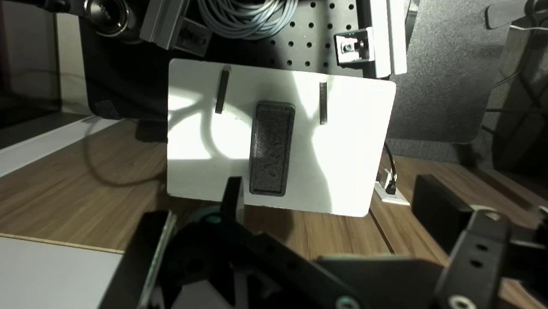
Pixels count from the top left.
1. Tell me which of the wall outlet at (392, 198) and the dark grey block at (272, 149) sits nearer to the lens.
The dark grey block
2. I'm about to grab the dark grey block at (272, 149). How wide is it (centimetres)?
Roughly 5.5 centimetres
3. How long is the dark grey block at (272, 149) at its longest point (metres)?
Roughly 0.133 metres
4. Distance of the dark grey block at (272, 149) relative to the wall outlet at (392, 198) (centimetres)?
Roughly 66.2 centimetres
